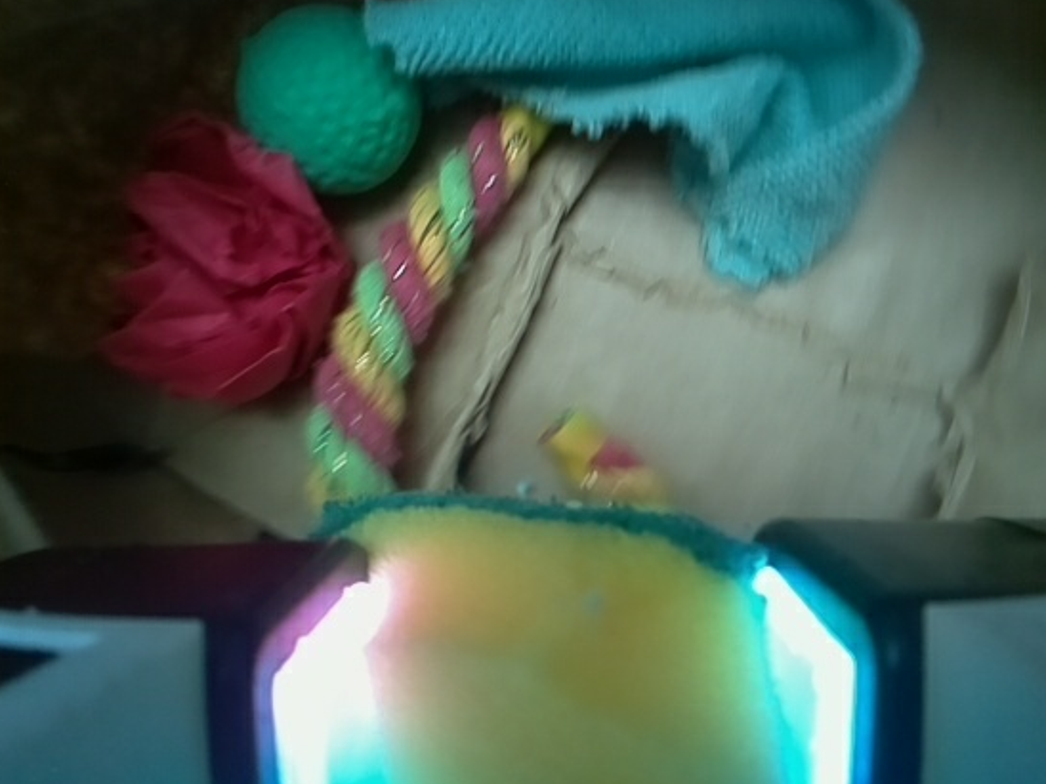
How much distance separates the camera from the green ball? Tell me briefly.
The green ball lies at roughly 0.123 metres from the camera.
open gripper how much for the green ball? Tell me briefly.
Side to side, the width of the green ball is about 0.039 metres.
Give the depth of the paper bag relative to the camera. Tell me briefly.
The estimated depth of the paper bag from the camera is 0.146 metres.
